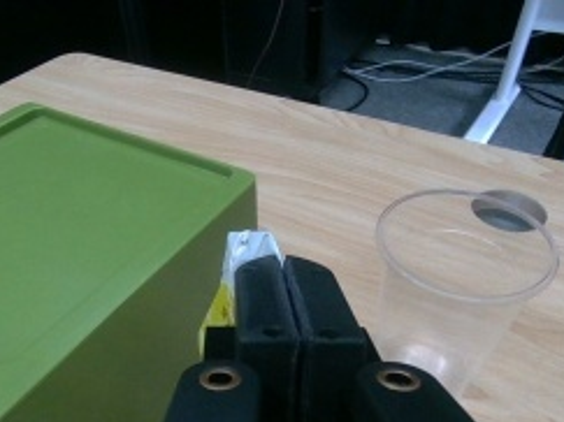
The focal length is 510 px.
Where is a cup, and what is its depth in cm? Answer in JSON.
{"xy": [467, 246], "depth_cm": 23.8}
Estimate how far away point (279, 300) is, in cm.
9.2
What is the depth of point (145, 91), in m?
0.55
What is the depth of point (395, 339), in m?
0.23
